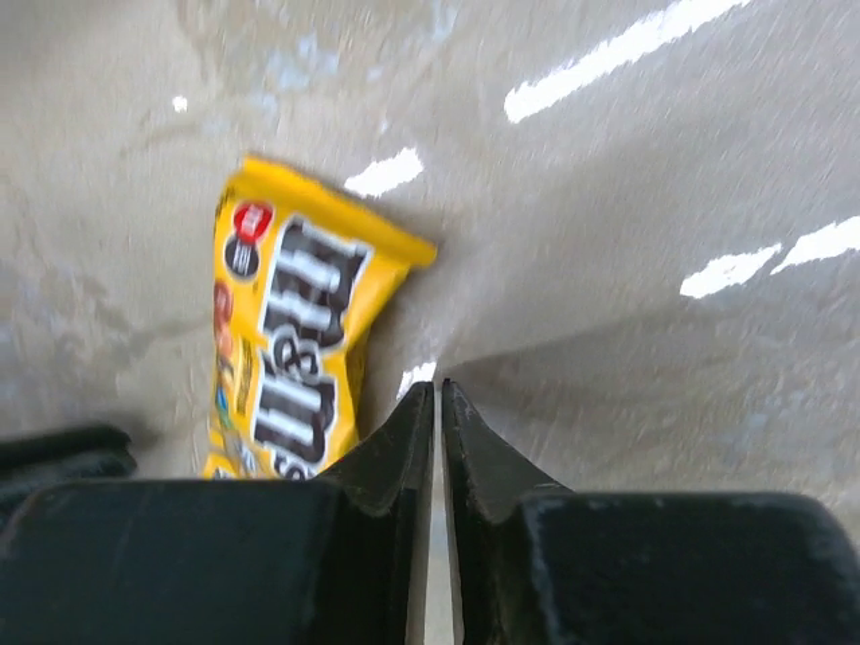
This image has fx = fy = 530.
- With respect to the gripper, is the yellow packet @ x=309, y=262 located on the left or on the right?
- left
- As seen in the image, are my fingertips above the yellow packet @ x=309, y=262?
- no
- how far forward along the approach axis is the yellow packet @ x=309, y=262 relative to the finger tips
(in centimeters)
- 2 centimeters
